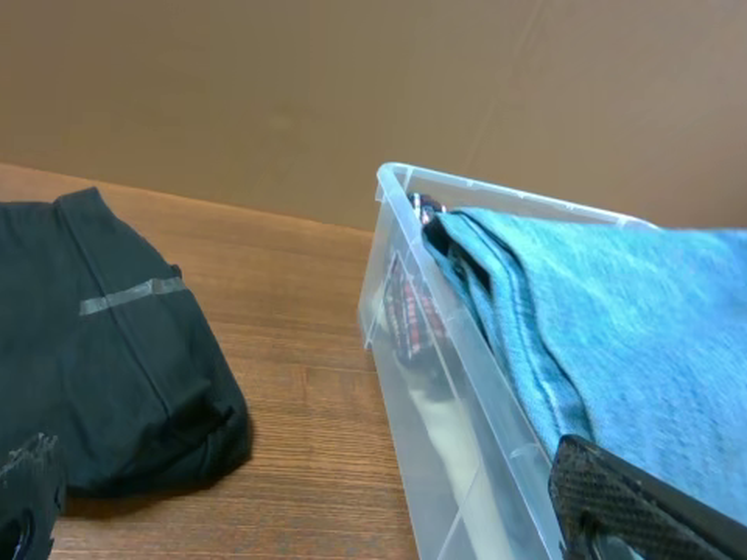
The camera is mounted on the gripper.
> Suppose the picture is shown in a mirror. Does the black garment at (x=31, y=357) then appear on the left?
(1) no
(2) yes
1
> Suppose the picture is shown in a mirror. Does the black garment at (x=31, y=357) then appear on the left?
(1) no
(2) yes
1
